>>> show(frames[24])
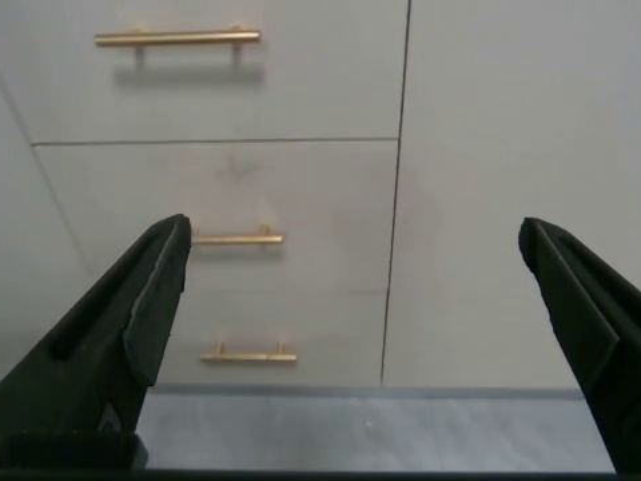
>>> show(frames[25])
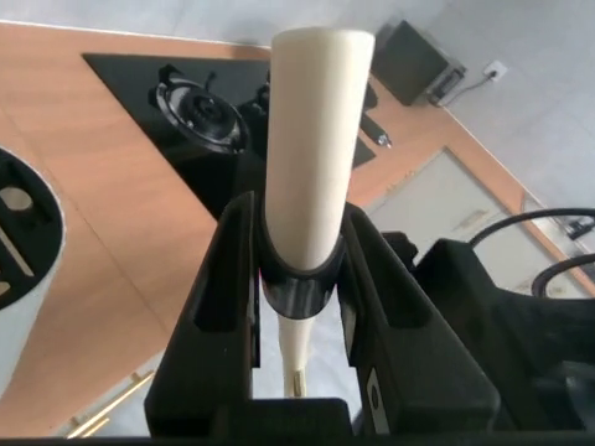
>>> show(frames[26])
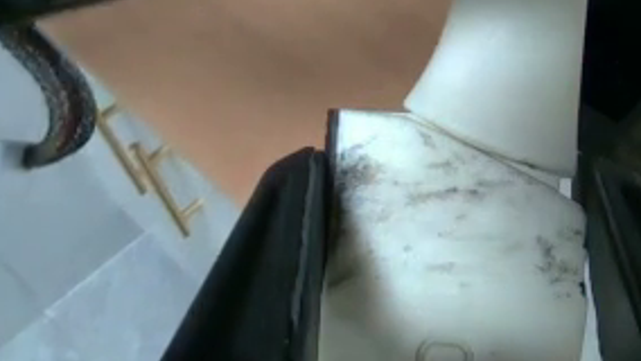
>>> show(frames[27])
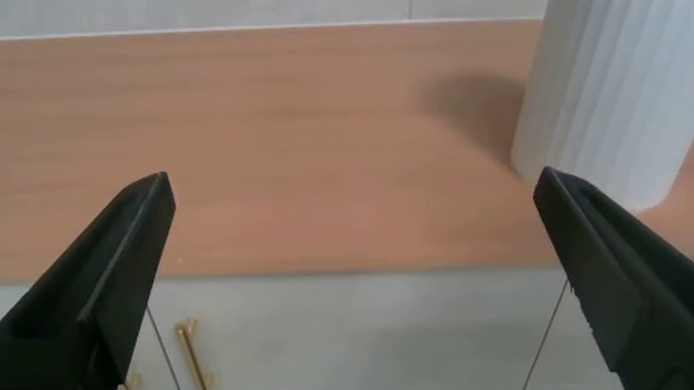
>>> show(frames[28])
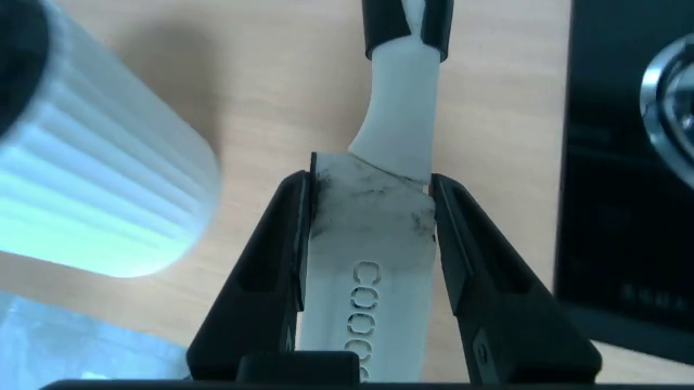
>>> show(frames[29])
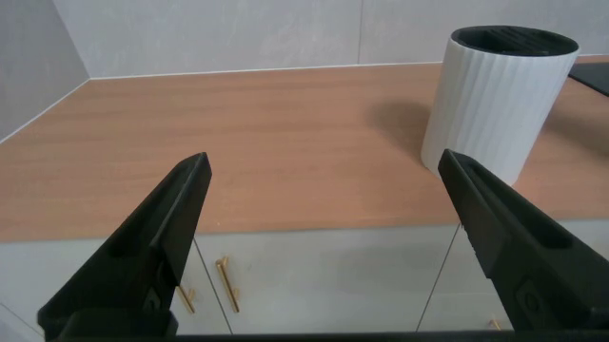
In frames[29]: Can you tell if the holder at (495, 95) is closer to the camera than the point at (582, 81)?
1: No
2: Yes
2: Yes

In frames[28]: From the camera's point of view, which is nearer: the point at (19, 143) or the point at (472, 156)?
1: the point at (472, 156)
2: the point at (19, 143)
2: the point at (19, 143)

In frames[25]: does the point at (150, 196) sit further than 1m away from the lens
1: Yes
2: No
2: No

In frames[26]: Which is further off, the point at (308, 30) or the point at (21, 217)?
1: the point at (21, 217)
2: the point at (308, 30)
1: the point at (21, 217)

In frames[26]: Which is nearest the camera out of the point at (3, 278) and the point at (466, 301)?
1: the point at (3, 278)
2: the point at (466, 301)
2: the point at (466, 301)

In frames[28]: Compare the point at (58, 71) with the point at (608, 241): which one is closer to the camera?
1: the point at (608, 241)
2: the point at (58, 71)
2: the point at (58, 71)

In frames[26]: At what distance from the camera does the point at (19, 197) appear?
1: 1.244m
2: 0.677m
1: 1.244m

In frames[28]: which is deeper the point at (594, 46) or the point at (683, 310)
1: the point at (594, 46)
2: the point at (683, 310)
1: the point at (594, 46)

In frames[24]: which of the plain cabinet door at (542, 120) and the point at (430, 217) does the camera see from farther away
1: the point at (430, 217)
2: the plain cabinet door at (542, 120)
1: the point at (430, 217)

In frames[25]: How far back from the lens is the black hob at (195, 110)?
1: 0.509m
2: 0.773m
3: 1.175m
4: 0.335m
2: 0.773m

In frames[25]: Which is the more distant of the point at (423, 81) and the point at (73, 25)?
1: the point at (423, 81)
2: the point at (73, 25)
1: the point at (423, 81)

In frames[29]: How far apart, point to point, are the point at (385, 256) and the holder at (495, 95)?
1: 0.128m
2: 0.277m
2: 0.277m

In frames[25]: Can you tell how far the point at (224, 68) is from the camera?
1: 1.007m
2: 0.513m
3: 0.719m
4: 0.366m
1: 1.007m

